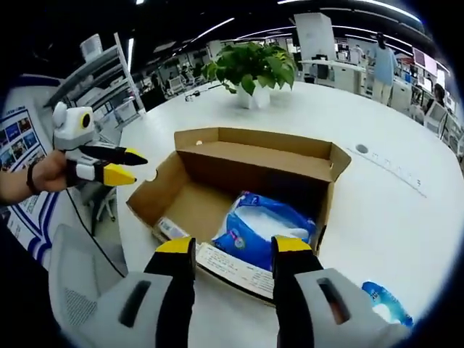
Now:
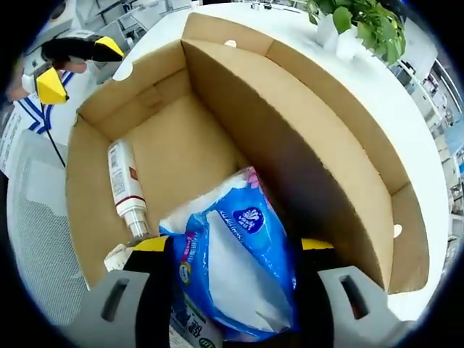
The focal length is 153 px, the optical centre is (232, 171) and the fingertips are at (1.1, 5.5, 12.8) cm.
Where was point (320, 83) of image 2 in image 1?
[253, 138]
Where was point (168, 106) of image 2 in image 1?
[181, 191]
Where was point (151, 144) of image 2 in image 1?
[183, 213]
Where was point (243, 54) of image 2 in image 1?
[208, 145]
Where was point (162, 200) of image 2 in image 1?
[206, 234]
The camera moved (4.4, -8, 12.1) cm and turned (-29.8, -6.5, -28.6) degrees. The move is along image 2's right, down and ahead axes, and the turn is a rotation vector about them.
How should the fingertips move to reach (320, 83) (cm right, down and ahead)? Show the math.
Match in image 1: (253, 138)
Lens distortion: too large to triangulate
Depth ≈ 15.6 cm
Right of the camera ≈ 11.9 cm
Down from the camera ≈ -12.0 cm
Offset = (right, down, depth) - fingertips = (11.9, -12.0, 15.6) - (1.1, 5.5, 12.8) = (10.8, -17.5, 2.8) cm
Would the fingertips close on that exact spot? no
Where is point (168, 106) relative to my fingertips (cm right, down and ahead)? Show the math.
Match in image 1: (181, 191)
Lens distortion: too large to triangulate
Depth ≈ 18.7 cm
Right of the camera ≈ -8.9 cm
Down from the camera ≈ -9.2 cm
Offset = (right, down, depth) - fingertips = (-8.9, -9.2, 18.7) - (1.1, 5.5, 12.8) = (-10.0, -14.7, 5.9) cm
Would the fingertips close on that exact spot? no
